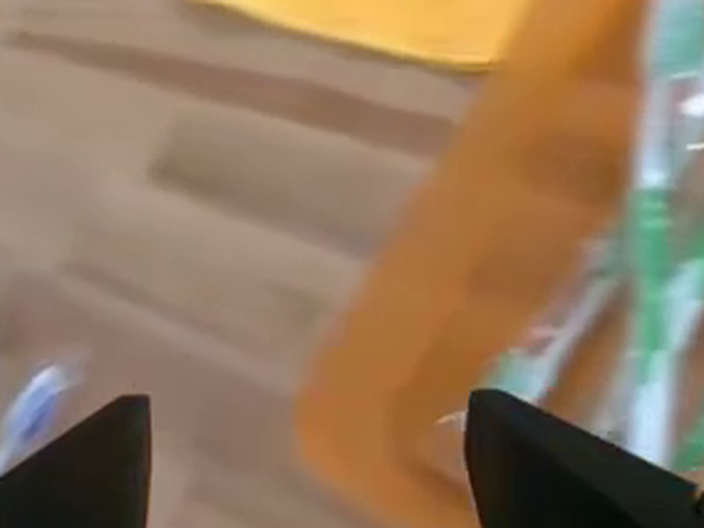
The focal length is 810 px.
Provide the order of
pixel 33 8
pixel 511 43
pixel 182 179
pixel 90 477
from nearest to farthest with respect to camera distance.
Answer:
pixel 90 477 → pixel 511 43 → pixel 182 179 → pixel 33 8

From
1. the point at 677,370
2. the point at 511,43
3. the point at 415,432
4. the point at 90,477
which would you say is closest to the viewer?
the point at 90,477

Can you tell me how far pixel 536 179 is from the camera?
11.34 inches

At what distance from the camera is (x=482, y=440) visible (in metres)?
0.103

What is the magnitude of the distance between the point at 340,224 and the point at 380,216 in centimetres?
1.5

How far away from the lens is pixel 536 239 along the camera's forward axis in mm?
283

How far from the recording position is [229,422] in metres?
0.292

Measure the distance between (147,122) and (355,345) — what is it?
0.449 feet

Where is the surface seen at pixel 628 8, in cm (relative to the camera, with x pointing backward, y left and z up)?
(-29.4, -9.4, 8.8)

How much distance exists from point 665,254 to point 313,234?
0.119 meters

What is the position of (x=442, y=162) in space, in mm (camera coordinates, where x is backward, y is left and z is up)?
(-298, -31, 36)

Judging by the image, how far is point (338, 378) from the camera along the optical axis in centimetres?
28.5

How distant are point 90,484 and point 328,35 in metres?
0.275

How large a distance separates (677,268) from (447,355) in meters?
0.075

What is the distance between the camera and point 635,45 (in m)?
0.292

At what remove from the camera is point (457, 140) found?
0.980ft

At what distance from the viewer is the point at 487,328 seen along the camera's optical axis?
278 millimetres

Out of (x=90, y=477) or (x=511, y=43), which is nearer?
(x=90, y=477)

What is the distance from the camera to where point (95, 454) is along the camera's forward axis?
80mm

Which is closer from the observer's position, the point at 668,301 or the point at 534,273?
the point at 668,301

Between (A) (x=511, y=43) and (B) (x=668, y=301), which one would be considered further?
(A) (x=511, y=43)

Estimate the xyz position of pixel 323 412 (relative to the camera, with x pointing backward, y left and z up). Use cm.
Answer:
(-28.3, 1.1, -5.3)

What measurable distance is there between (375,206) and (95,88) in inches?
5.72
